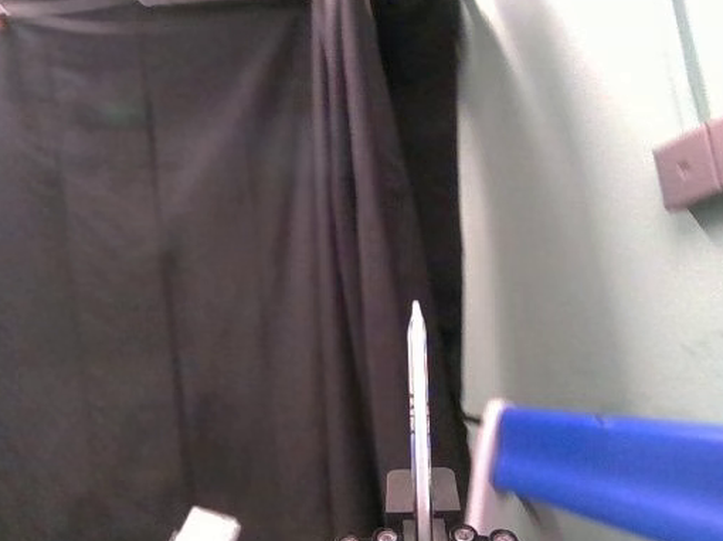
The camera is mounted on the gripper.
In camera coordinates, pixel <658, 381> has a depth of 79.8 cm.
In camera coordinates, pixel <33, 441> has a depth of 112.1 cm.
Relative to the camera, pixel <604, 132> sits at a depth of 88.3 cm.
